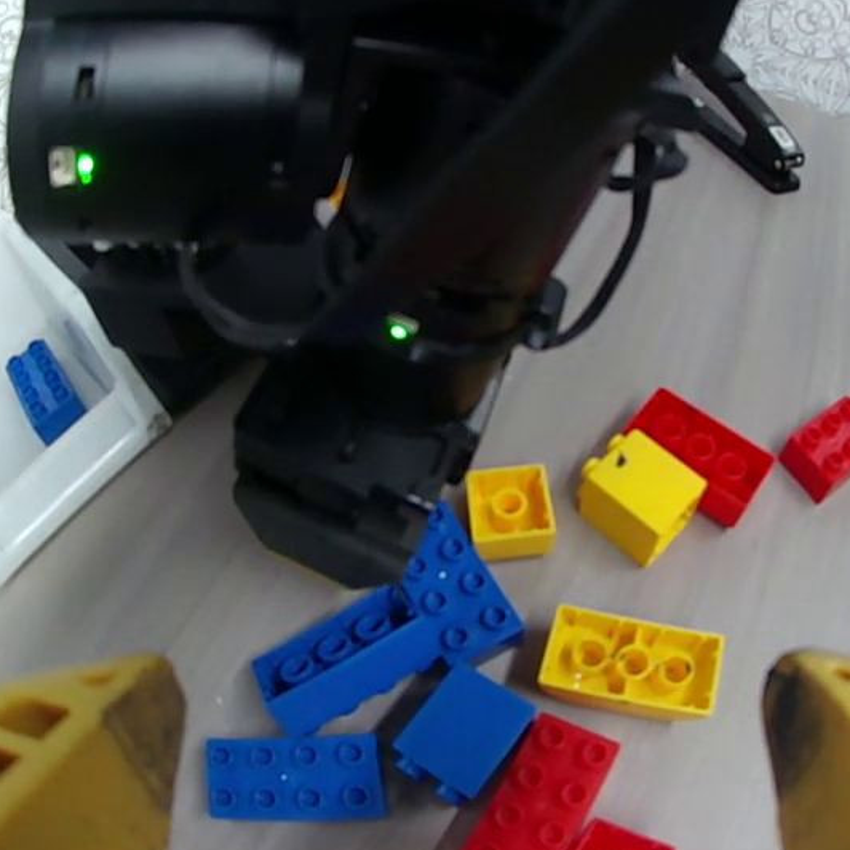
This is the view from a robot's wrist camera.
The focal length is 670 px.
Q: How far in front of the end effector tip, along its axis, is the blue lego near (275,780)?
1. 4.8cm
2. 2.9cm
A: 1.
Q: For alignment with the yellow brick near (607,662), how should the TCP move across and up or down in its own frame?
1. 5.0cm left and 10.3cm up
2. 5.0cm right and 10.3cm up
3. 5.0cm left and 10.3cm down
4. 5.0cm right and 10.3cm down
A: 4.
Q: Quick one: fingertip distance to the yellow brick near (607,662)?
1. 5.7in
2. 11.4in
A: 1.
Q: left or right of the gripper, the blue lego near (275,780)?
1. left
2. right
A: 1.
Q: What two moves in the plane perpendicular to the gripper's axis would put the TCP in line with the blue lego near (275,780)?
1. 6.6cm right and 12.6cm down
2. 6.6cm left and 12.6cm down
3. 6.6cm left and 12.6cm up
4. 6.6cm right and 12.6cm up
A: 2.
